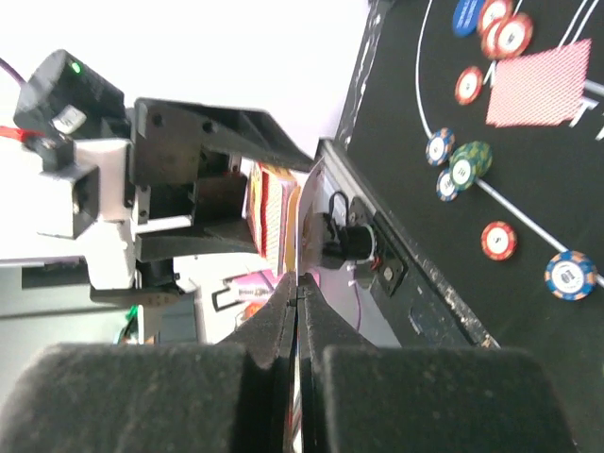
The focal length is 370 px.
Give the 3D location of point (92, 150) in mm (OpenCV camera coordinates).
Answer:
(-139, -53, 243)

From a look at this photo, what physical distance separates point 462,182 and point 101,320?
317.5 cm

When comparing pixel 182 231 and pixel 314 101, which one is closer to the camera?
pixel 182 231

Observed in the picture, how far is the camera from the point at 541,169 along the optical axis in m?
0.35

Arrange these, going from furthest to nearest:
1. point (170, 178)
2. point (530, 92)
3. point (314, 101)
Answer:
point (314, 101) → point (530, 92) → point (170, 178)

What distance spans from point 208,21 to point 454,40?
414mm

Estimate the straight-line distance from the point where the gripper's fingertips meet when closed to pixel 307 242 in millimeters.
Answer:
92

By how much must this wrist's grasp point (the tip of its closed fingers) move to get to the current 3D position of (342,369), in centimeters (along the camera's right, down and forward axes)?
(0.5, -0.7, -11.7)

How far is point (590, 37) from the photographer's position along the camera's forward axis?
30.7cm

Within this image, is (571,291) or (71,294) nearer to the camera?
(571,291)

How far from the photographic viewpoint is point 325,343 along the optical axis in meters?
0.08

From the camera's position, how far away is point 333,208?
2.627 feet

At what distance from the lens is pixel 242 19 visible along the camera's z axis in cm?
64.6

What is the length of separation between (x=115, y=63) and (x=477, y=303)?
0.68 metres

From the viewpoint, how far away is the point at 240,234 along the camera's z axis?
0.29 meters

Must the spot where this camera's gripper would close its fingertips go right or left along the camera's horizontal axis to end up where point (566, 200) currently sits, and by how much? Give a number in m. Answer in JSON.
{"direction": "right", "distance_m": 0.239}

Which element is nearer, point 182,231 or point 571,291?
point 182,231

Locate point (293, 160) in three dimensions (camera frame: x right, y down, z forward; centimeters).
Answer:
(-0.6, -4.7, 25.4)

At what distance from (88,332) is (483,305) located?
3.11 metres

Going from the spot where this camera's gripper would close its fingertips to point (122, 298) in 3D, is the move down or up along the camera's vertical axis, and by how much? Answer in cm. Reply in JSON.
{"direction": "down", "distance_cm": 8.0}

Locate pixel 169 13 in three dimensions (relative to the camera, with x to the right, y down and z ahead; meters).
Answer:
(-0.222, -0.362, 0.612)

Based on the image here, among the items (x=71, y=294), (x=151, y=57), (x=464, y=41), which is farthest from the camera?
(x=71, y=294)

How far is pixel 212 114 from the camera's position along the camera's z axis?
0.27 metres

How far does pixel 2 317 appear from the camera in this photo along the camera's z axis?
2.78m

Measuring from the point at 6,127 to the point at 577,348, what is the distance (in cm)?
46.2

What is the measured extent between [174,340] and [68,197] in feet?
8.32

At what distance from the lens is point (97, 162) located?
0.808 feet
